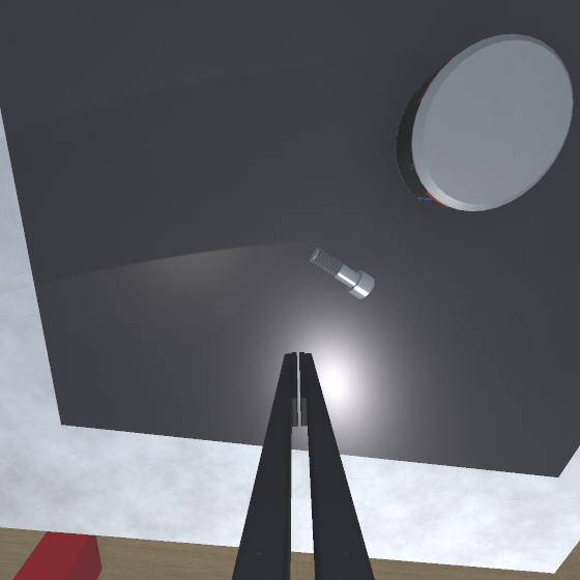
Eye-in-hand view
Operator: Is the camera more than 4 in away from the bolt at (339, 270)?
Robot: yes
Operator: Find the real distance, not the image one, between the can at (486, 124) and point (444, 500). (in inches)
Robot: 14.1 in
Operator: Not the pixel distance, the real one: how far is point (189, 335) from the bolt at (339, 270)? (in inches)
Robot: 5.3 in
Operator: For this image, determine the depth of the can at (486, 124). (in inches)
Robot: 5.8 in
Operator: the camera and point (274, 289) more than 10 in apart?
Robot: no
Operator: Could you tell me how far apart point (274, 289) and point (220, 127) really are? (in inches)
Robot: 4.6 in
